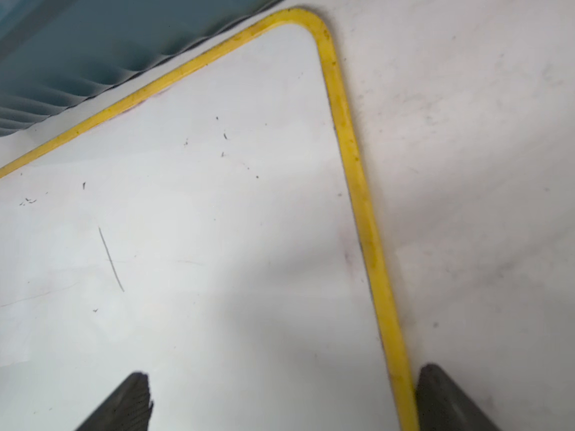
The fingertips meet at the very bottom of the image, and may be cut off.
Looking through the gripper camera, what's the vertical distance between the gripper's aim line and the yellow-rimmed whiteboard at (163, 247) in cm? Answer in JSON. Count down as positive.
Answer: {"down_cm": -0.4}
How far laterally do the gripper fingers have to travel to be aligned with the yellow-rimmed whiteboard at (163, 247) in cm? Answer in JSON. Positive means left.
Answer: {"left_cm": 5.3}
tcp to the yellow-rimmed whiteboard at (163, 247) along the approach axis, how far
I need it in cm. Answer in JSON.
Answer: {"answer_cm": 6.7}
